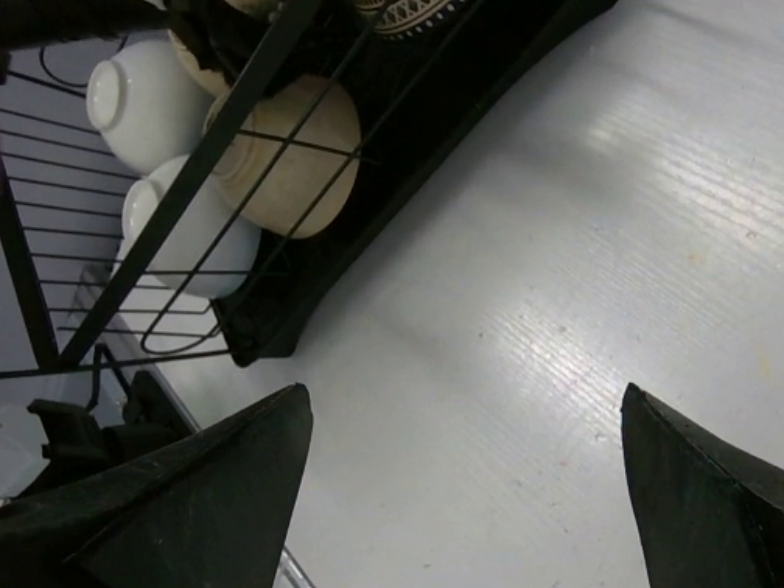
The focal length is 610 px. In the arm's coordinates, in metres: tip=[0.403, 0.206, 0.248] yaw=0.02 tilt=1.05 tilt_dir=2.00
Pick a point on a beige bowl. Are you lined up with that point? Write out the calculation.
Beige bowl: at (302, 173)
Where the gripper would land if lowered straight down: (718, 372)
Offset right in the picture ~ -0.219 m
Offset up in the picture ~ 0.122 m
Picture right, in the arm's axes = (cos(yaw), sin(yaw)) = (cos(0.02), sin(0.02)) = (1.000, 0.020)
Picture up, in the arm's axes = (-sin(yaw), cos(yaw)) = (-0.020, 1.000)
Move = offset right * picture right + offset up * picture up = -0.219 * (1.000, 0.020) + 0.122 * (-0.020, 1.000) = (-0.221, 0.118) m
New position = tip + move = (0.403, 0.206) + (-0.221, 0.118) = (0.182, 0.324) m
Length of the move = sqrt((-0.221)**2 + 0.118**2) = 0.251 m
Lined up (within 0.02 m)? 0.251 >= 0.02, so no
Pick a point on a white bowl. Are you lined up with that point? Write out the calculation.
White bowl: at (204, 218)
Where the gripper would land if lowered straight down: (718, 372)
Offset right in the picture ~ -0.334 m
Offset up in the picture ~ 0.109 m
Picture right, in the arm's axes = (cos(yaw), sin(yaw)) = (cos(0.02), sin(0.02)) = (1.000, 0.020)
Picture up, in the arm's axes = (-sin(yaw), cos(yaw)) = (-0.020, 1.000)
Move = offset right * picture right + offset up * picture up = -0.334 * (1.000, 0.020) + 0.109 * (-0.020, 1.000) = (-0.336, 0.102) m
New position = tip + move = (0.403, 0.206) + (-0.336, 0.102) = (0.067, 0.308) m
Length of the move = sqrt((-0.336)**2 + 0.102**2) = 0.351 m
Lined up (within 0.02 m)? 0.351 >= 0.02, so no
